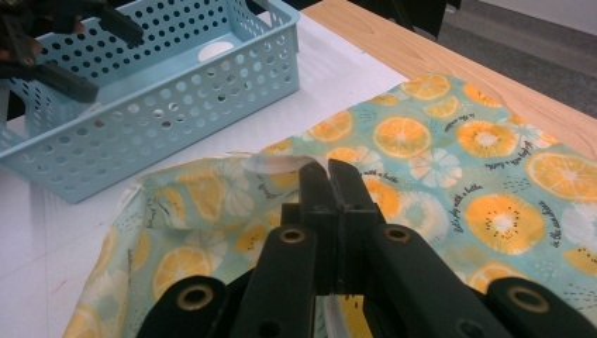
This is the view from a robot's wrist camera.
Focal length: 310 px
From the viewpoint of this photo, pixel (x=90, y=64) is 395 mm away.
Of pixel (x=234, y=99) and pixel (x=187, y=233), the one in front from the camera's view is pixel (x=187, y=233).
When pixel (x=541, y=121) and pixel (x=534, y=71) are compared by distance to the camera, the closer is pixel (x=541, y=121).
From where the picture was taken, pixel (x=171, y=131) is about 297 mm away.
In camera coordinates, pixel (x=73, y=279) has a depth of 250 mm.
